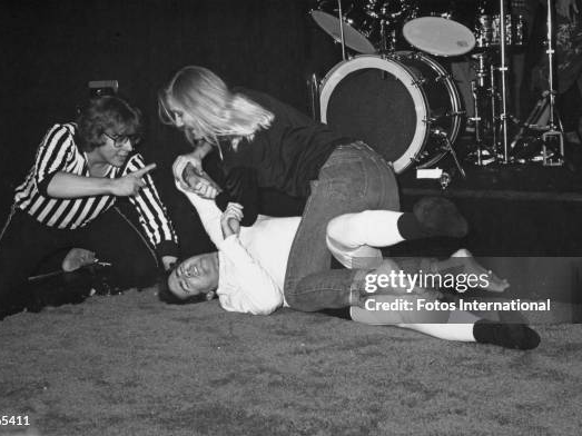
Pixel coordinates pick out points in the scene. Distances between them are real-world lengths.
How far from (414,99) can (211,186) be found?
127cm

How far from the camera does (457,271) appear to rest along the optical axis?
109 inches

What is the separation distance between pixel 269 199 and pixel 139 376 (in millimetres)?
1612

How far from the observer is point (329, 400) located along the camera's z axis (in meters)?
2.12

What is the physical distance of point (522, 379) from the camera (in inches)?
85.5

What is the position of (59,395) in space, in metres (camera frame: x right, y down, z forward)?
(-0.75, 0.58, 2.31)

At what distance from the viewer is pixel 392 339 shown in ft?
8.68

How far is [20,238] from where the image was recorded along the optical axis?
329 cm

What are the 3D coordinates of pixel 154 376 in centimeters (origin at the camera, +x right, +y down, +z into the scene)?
(-47, 54, 243)

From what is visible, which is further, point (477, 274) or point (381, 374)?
point (477, 274)

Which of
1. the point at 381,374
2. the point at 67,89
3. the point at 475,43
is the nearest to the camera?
the point at 381,374

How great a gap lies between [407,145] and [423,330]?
1.52m

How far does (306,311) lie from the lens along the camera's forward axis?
307cm

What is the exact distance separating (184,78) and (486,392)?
2.00m

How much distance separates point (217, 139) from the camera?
3103 millimetres

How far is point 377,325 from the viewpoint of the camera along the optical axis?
283cm

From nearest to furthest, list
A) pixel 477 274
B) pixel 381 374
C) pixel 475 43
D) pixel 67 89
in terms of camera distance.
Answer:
pixel 381 374
pixel 477 274
pixel 67 89
pixel 475 43

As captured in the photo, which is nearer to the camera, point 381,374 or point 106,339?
point 381,374

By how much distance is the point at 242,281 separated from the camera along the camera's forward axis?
3000 mm

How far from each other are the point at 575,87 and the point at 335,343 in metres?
3.49

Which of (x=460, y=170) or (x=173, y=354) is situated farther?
(x=460, y=170)

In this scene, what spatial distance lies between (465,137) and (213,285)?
2263mm

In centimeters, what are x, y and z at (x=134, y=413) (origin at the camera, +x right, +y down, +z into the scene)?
(-47, 58, 212)
